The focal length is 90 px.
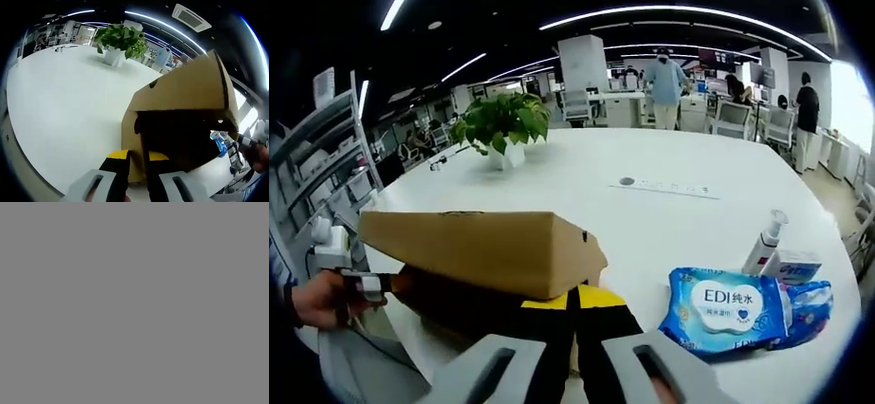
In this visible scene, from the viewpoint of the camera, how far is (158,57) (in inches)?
91.77

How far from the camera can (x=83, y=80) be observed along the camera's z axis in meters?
0.283

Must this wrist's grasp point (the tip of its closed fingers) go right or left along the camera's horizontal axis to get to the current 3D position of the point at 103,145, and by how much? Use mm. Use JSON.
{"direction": "left", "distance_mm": 70}

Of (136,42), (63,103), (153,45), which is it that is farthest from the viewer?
(153,45)

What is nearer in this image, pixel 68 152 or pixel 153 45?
pixel 68 152

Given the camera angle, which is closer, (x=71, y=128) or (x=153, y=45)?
(x=71, y=128)

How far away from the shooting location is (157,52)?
2.322 metres

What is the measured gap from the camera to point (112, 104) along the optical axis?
0.865 feet

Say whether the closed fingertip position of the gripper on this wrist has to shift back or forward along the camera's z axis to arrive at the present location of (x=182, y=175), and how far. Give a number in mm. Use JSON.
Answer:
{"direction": "back", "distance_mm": 73}

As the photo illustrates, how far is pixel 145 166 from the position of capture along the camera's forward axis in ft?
0.265

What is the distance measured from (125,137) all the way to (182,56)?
3.294 meters

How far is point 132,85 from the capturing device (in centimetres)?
41.8

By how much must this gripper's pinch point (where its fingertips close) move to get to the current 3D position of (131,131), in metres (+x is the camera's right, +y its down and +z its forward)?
(-0.009, -0.014, 0.018)

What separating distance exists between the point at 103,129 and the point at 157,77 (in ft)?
2.366

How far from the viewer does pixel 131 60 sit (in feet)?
3.042

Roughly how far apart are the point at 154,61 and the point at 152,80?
2.276m

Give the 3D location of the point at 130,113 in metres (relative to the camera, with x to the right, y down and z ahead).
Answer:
(-0.015, 0.008, 0.170)

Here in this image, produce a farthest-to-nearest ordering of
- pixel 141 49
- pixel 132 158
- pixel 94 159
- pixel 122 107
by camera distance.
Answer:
1. pixel 141 49
2. pixel 122 107
3. pixel 94 159
4. pixel 132 158

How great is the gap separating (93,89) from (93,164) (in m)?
0.241

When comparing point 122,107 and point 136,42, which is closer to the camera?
point 122,107

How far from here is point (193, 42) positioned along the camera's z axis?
254.8 cm

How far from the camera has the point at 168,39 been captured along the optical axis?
404.0 centimetres

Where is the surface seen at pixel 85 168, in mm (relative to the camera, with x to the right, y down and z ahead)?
(-94, 104, 111)

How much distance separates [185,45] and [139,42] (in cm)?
498.0

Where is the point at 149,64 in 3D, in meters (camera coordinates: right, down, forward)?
(0.385, -1.547, 2.737)

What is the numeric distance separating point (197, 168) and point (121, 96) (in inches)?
14.95

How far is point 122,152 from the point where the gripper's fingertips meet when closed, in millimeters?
30
